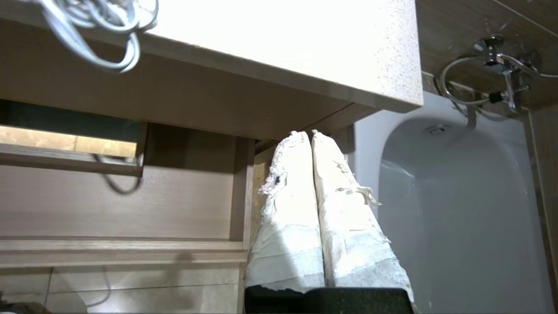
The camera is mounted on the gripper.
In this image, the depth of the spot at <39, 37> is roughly 12.0 inches.
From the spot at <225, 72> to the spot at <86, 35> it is 5.8 inches.
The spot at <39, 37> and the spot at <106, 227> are 19.6 inches apart.
